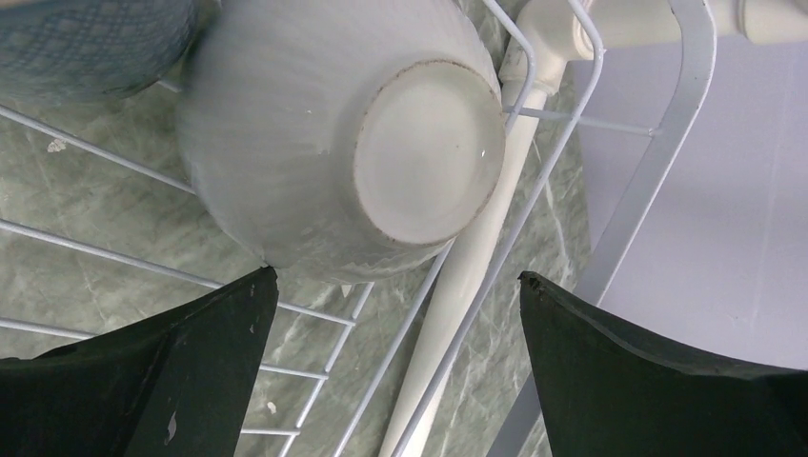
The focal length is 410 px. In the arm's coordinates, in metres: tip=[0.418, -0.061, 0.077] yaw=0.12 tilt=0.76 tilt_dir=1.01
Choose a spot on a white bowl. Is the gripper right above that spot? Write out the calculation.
White bowl: pixel (343, 132)
Where the gripper would land: (328, 228)
Gap right in the picture ≈ -0.030 m, ignoring height (the point only appears right of the landing spot because of the viewpoint)
Gap up in the picture ≈ 0.055 m
Picture right, in the arm's axes = (cos(yaw), sin(yaw)) = (cos(0.12), sin(0.12)) = (0.993, 0.120)
Picture up, in the arm's axes = (-sin(yaw), cos(yaw)) = (-0.120, 0.993)
Move = gap right × picture right + gap up × picture up = -0.030 × (0.993, 0.120) + 0.055 × (-0.120, 0.993) = (-0.036, 0.051) m
New position = tip + move = (0.418, -0.061) + (-0.036, 0.051) = (0.382, -0.010) m
Length of the move = √((-0.036)² + 0.051²) = 0.062 m
Lined up (within 0.02 m)? 0.062 ≥ 0.02, so no
